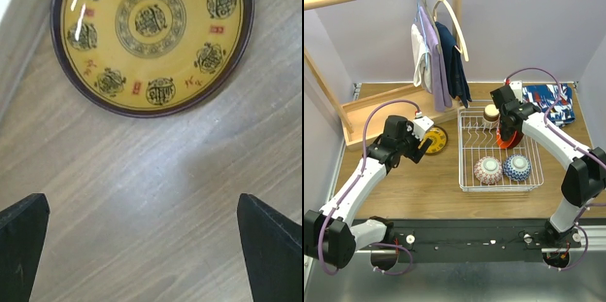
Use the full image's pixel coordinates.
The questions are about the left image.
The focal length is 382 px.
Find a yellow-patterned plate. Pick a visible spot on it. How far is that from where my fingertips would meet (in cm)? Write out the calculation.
Where the fingertips would meet: pixel (141, 203), depth: about 14.9 cm
Yellow-patterned plate: pixel (151, 15), depth: about 28.4 cm
Ahead = object depth - fingertip depth = 28.4 - 14.9 = 13.5 cm
Right of the fingertips: about 0.2 cm
Down from the fingertips: about -12.4 cm
Straight-line distance = sqrt(ahead^2 + right^2 + down^2) = sqrt(13.5^2 + 0.2^2 + (-12.4)^2) = 18.3 cm
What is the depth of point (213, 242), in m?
0.287
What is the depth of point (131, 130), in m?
0.297
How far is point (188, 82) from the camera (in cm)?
27.8
